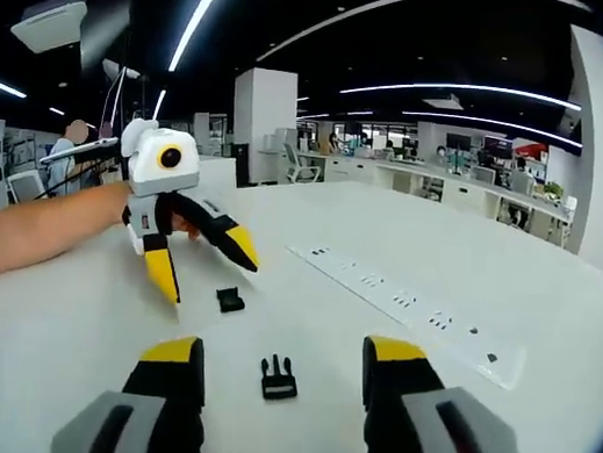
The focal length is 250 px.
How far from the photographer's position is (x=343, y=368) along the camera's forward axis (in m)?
0.14

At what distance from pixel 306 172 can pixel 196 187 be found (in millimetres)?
3047

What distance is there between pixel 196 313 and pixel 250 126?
4804mm

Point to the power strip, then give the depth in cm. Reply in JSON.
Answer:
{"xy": [406, 307], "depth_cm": 20.1}

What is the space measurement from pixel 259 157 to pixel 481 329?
477.0 cm

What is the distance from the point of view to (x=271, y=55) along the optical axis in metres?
3.65

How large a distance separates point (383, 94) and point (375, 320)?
563.7 centimetres

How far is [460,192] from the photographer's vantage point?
1688 millimetres

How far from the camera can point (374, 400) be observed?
67 mm

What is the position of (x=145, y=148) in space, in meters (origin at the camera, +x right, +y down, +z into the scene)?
(-0.152, -0.080, 0.198)

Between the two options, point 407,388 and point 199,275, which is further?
point 199,275

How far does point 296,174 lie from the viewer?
321.9 centimetres

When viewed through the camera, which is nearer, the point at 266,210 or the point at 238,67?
the point at 266,210

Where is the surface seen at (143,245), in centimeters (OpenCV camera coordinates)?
(-13.7, 1.6, 18.0)

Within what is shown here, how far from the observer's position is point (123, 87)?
51.4cm

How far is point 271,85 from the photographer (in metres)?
4.33

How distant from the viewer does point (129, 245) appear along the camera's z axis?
0.30 m

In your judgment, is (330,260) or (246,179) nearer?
(330,260)
